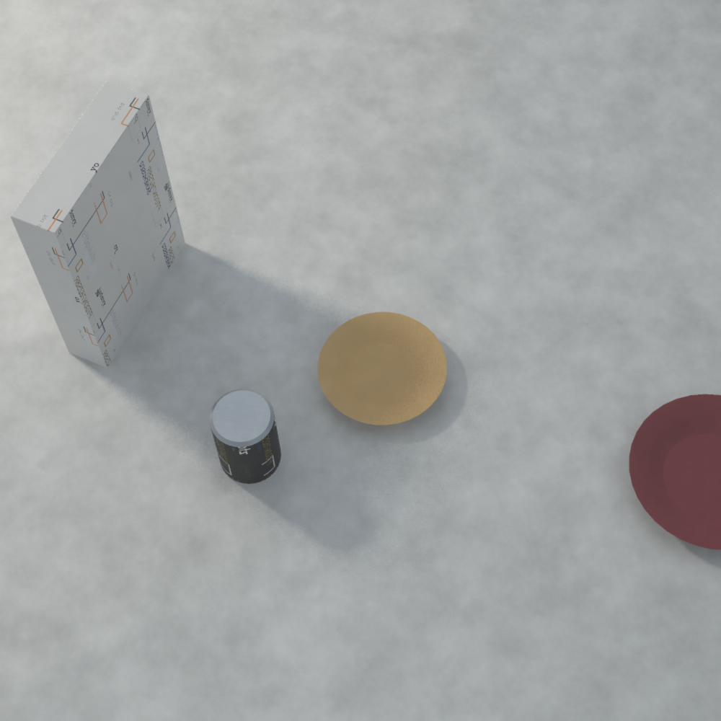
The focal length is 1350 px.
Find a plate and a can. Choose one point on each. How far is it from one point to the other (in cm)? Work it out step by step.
Plate: pixel (382, 368), depth ≈ 168.7 cm
Can: pixel (246, 435), depth ≈ 152.8 cm
Gap in the image plane ≈ 17.3 cm
Depth gap = 168.7 − 152.8 = 15.9 cm
Straight-line distance = √(gap in the image plane² + depth gap²) = √(17.3² + 15.9²) = 23.5 cm
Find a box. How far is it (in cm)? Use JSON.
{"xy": [102, 223], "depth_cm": 154.2}
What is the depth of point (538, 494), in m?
1.602
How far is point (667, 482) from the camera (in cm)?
160.1
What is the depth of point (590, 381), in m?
1.675
